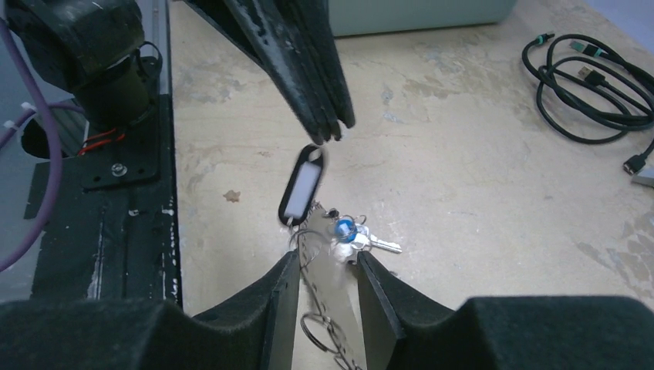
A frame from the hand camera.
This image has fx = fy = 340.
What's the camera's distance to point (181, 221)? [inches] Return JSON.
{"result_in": 12.4}
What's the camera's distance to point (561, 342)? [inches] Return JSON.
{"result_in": 1.2}
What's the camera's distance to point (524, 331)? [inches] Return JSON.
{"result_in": 1.2}
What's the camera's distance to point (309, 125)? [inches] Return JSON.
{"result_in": 3.2}
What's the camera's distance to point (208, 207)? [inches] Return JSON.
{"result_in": 12.7}
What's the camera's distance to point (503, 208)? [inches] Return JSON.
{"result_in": 13.4}
